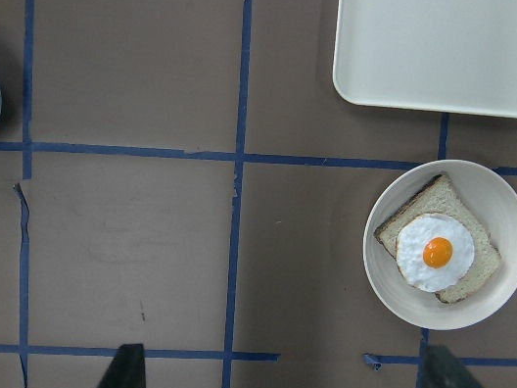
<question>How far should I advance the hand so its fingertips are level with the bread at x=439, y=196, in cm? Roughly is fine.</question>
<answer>~37 centimetres</answer>
